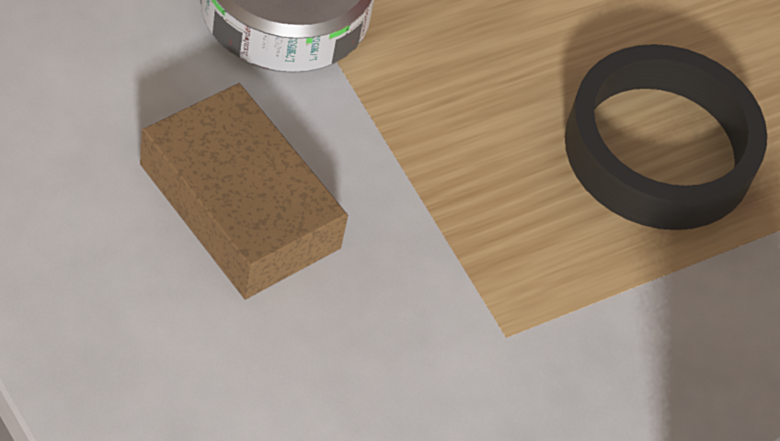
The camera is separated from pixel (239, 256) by 87 centimetres.
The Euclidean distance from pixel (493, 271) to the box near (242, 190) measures 12 centimetres.
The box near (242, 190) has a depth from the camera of 89 centimetres.
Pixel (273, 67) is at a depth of 96 centimetres.
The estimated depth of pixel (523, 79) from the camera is 99 centimetres.
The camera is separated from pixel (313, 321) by 89 centimetres.
